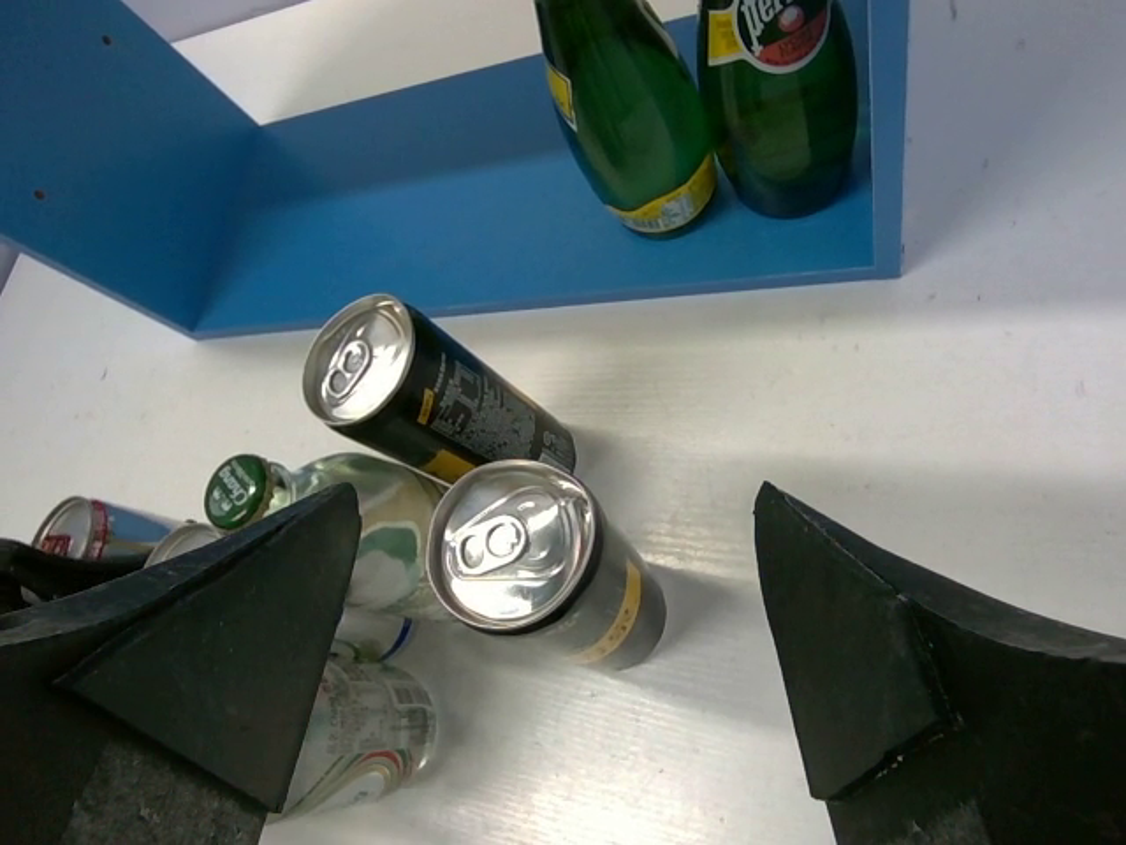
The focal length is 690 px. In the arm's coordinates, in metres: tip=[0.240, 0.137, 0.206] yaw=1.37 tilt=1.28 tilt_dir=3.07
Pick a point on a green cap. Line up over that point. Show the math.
Green cap: pixel (240, 488)
Spot straight below the gripper: (744, 606)
Gap right in the picture ≈ -0.133 m
Gap up in the picture ≈ 0.026 m
Picture right, in the arm's axes = (cos(yaw), sin(yaw)) = (cos(1.37), sin(1.37)) = (0.199, 0.980)
Picture up, in the arm's axes = (-sin(yaw), cos(yaw)) = (-0.980, 0.199)
Move = gap right × picture right + gap up × picture up = -0.133 × (0.199, 0.980) + 0.026 × (-0.980, 0.199) = (-0.052, -0.125) m
Target = tip + move = (0.240, 0.137) + (-0.052, -0.125) = (0.188, 0.012) m
Length of the move = √((-0.052)² + (-0.125)²) = 0.135 m
Lined up to begin with (within 0.02 m)? 0.135 ≥ 0.02, so no
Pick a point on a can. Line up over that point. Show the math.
Can: pixel (389, 379)
Spot straight below the gripper: (744, 606)
Gap right in the picture ≈ -0.093 m
Gap up in the picture ≈ 0.069 m
Picture right, in the arm's axes = (cos(yaw), sin(yaw)) = (cos(1.37), sin(1.37)) = (0.199, 0.980)
Picture up, in the arm's axes = (-sin(yaw), cos(yaw)) = (-0.980, 0.199)
Move = gap right × picture right + gap up × picture up = -0.093 × (0.199, 0.980) + 0.069 × (-0.980, 0.199) = (-0.086, -0.077) m
Target = tip + move = (0.240, 0.137) + (-0.086, -0.077) = (0.154, 0.060) m
Length of the move = √((-0.086)² + (-0.077)²) = 0.115 m
Lined up to begin with (within 0.02 m)? 0.115 ≥ 0.02, so no
